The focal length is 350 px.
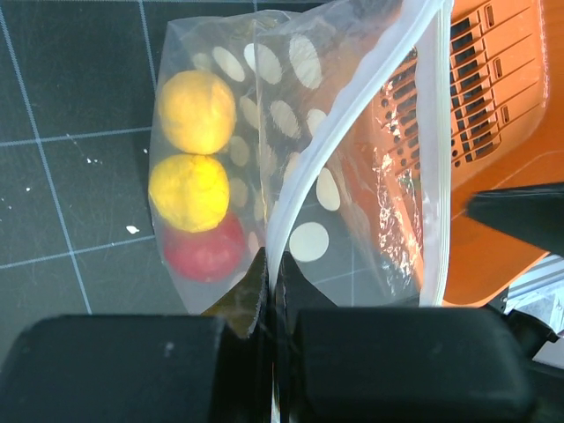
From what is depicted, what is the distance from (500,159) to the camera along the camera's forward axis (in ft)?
1.508

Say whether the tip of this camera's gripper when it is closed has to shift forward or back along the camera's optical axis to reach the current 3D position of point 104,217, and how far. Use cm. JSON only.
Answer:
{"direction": "forward", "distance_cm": 18.6}

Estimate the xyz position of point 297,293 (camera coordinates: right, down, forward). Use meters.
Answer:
(0.004, 0.022, 0.094)

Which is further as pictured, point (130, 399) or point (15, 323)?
point (15, 323)

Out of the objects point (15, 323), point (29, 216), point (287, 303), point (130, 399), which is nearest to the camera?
point (130, 399)

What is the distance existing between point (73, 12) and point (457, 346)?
0.360 meters

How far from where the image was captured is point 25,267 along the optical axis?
1.056ft

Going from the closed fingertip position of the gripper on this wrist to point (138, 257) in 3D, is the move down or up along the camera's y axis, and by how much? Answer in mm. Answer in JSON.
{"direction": "down", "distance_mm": 28}

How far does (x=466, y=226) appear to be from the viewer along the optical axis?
0.400 meters

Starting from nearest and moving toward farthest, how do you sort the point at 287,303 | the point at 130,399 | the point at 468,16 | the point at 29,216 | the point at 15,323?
the point at 130,399, the point at 287,303, the point at 29,216, the point at 15,323, the point at 468,16

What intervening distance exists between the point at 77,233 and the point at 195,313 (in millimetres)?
152

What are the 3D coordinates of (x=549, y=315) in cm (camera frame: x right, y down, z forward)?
(53.8, 20.7, 69.1)

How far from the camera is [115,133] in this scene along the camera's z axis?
31.8 centimetres

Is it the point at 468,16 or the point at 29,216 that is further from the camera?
the point at 468,16

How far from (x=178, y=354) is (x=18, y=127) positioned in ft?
1.136

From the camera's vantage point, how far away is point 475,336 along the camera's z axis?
3.3 centimetres

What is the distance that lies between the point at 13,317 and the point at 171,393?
0.400 meters

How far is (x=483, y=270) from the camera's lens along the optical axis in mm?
343

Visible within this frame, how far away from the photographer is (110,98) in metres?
0.309

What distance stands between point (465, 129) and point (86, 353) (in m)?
0.485

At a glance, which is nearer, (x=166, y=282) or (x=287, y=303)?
(x=287, y=303)

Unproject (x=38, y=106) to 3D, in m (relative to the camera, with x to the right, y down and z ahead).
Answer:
(-0.208, -0.091, 0.291)

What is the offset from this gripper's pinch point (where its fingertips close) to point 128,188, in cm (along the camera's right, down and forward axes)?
(-14.7, -4.3, 18.6)

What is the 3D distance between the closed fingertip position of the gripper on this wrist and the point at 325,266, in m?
0.306

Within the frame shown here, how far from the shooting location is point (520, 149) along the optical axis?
0.456m

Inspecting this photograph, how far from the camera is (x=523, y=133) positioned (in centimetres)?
46.0
